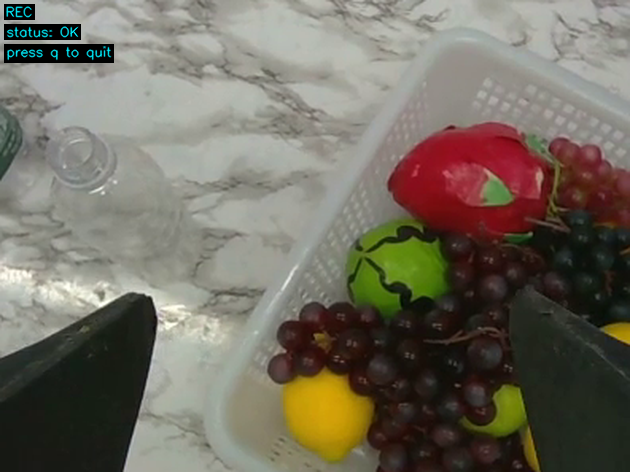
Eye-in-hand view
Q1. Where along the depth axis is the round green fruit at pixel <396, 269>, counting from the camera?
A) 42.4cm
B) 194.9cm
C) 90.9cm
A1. A)

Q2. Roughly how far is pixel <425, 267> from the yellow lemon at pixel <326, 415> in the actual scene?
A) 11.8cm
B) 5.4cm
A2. A)

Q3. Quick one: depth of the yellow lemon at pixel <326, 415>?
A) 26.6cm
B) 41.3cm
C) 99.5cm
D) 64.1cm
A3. B)

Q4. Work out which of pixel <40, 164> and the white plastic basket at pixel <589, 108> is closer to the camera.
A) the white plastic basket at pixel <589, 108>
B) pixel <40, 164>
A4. A)

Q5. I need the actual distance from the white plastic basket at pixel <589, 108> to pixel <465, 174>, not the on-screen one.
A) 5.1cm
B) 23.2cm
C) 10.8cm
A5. C)

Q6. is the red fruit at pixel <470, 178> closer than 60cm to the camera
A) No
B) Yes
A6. B)

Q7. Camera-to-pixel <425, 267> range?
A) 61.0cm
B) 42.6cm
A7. B)

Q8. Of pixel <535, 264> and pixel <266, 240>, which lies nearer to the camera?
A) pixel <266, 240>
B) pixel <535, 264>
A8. B)

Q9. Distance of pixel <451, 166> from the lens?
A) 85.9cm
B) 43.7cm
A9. B)

